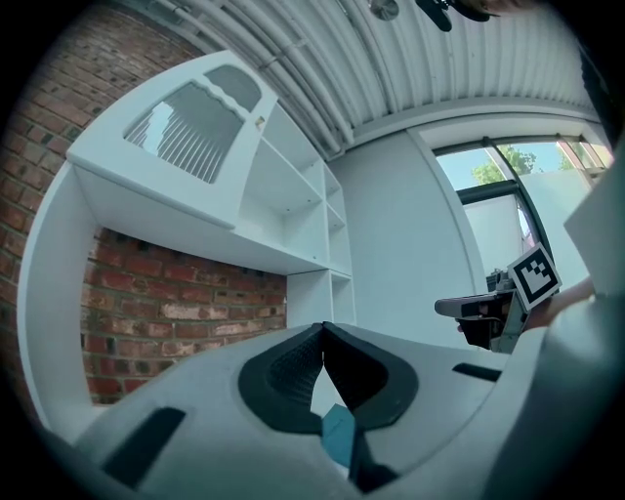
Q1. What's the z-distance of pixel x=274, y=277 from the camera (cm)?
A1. 71.4 cm from the camera.

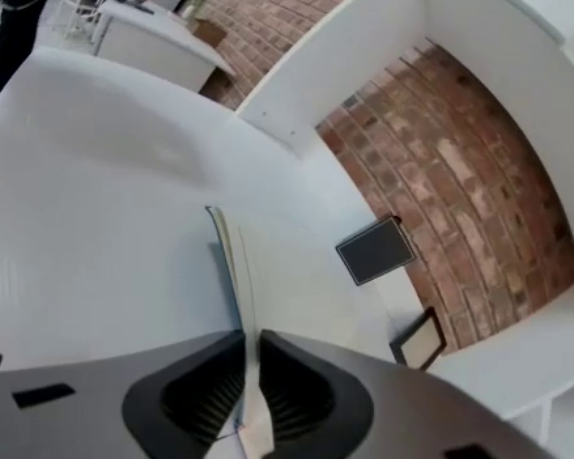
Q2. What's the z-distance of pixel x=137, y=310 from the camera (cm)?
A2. 9.4 cm from the camera.

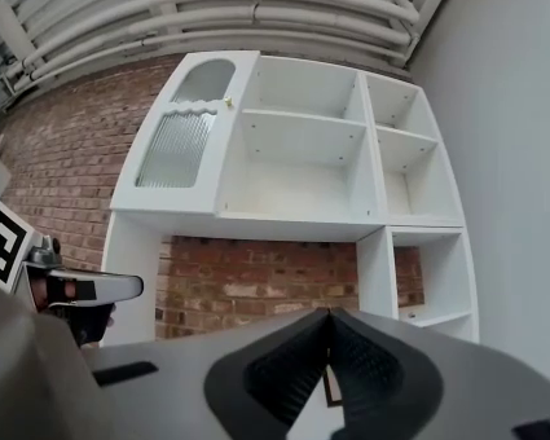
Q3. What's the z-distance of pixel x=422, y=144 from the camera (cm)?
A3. 52.3 cm from the camera.

